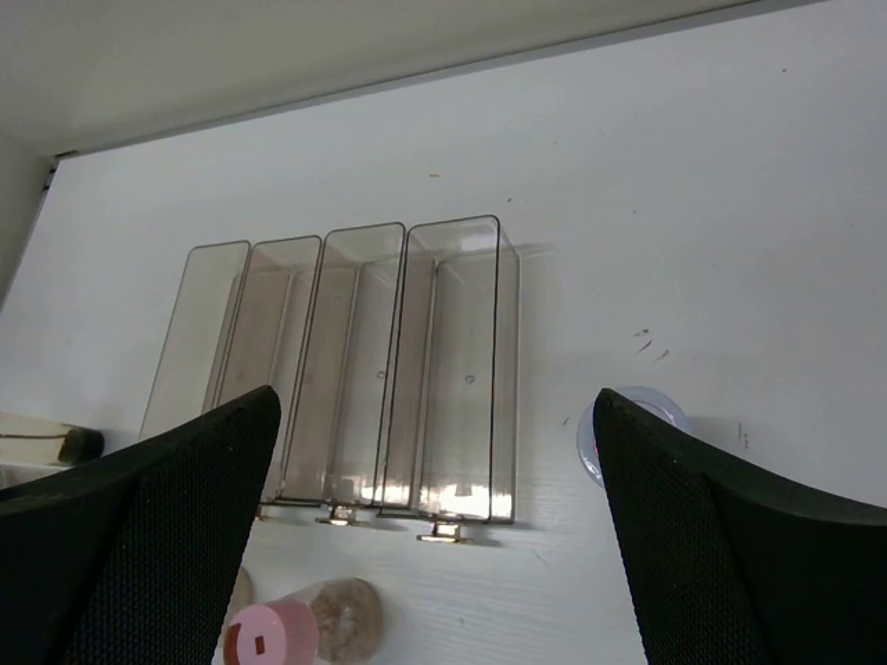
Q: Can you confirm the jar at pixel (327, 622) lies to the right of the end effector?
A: Nope
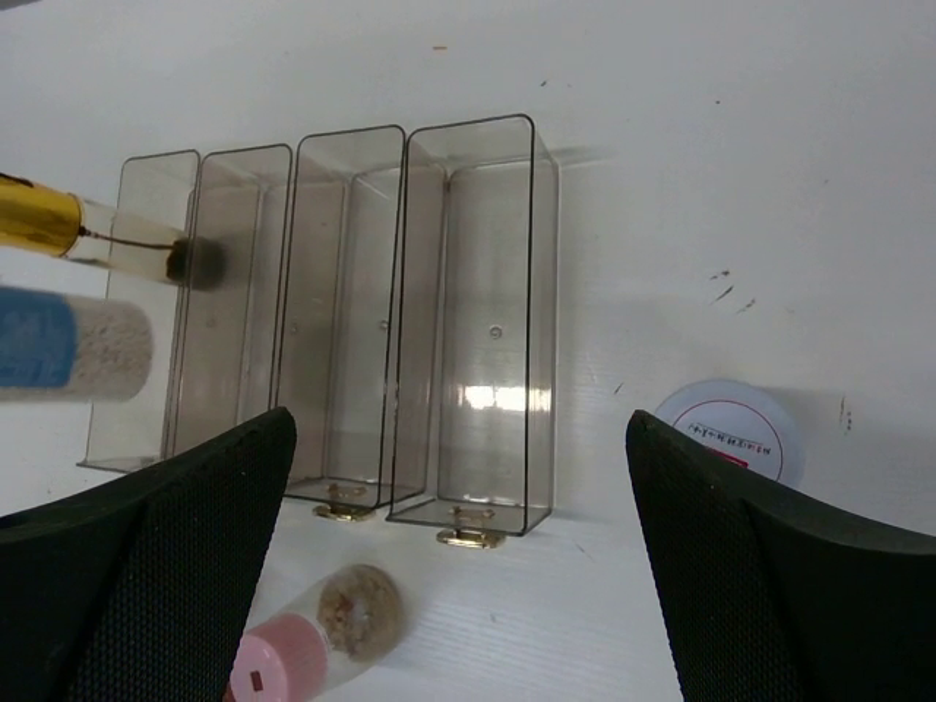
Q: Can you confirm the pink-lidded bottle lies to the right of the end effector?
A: Nope
